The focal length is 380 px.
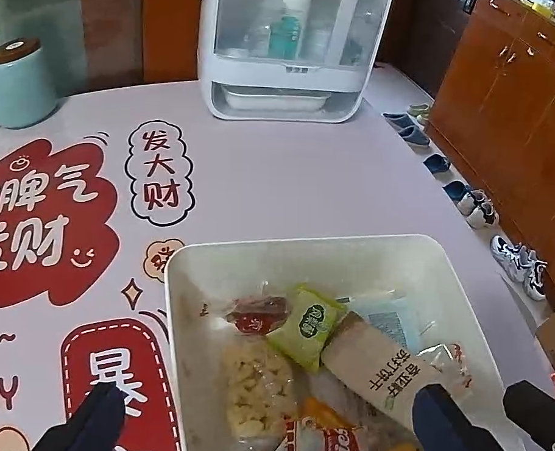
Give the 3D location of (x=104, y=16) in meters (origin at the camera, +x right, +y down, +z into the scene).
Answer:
(-0.297, -0.388, 0.544)

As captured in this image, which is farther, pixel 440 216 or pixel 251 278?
pixel 440 216

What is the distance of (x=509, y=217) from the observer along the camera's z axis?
1.67 m

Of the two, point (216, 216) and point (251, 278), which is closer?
point (251, 278)

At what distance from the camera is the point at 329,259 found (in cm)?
32.3

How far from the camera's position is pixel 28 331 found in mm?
288

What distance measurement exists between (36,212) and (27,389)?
22.3 cm

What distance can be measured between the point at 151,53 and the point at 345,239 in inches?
20.89

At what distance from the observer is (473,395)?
0.851 ft

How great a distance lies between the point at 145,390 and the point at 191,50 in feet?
1.90

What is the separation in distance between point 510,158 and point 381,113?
2.970 feet

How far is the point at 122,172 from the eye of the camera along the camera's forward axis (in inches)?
17.87

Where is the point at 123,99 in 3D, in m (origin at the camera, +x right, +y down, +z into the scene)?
(-0.257, -0.225, 0.582)

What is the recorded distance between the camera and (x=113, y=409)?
95 mm

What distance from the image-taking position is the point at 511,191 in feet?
5.38

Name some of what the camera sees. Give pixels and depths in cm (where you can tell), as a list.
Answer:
- white bin (182, 360)
- brown cracker packet (380, 366): 26.6 cm
- teal canister (21, 83): 45.0 cm

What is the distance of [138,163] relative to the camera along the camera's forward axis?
1.536ft

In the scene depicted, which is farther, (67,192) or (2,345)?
(67,192)
